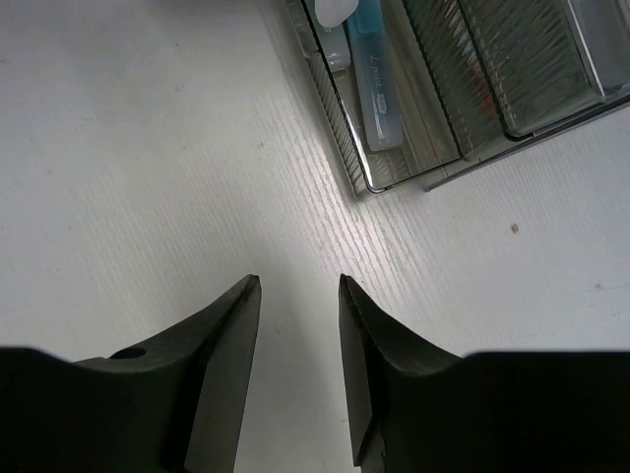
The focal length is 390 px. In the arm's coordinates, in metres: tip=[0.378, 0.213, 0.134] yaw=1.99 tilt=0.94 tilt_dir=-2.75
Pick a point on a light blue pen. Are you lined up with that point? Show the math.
Light blue pen: pixel (377, 90)
Where the gripper would land if lowered vertically: (300, 275)
Gap right in the picture: about 0.049 m
Gap up in the picture: about 0.120 m
Picture right, in the arm's axes = (cos(yaw), sin(yaw)) = (cos(1.99), sin(1.99)) = (-0.407, 0.913)
Picture up, in the arm's axes = (-sin(yaw), cos(yaw)) = (-0.913, -0.407)
Move = gap right * picture right + gap up * picture up = 0.049 * (-0.407, 0.913) + 0.120 * (-0.913, -0.407) = (-0.130, -0.004) m
Target = tip + move = (0.378, 0.213) + (-0.130, -0.004) = (0.248, 0.209) m
Length of the move = sqrt((-0.130)^2 + (-0.004)^2) = 0.130 m
Lined up (within 0.02 m)? 0.130 >= 0.02, so no
